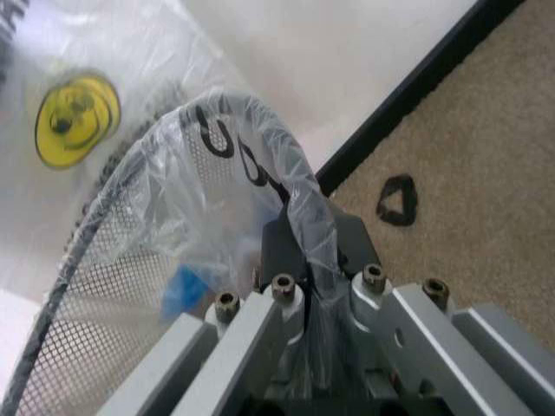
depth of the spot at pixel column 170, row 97 29.0 cm
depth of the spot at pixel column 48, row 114 31.3 cm
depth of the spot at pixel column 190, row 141 16.9 cm
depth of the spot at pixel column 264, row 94 38.3 cm
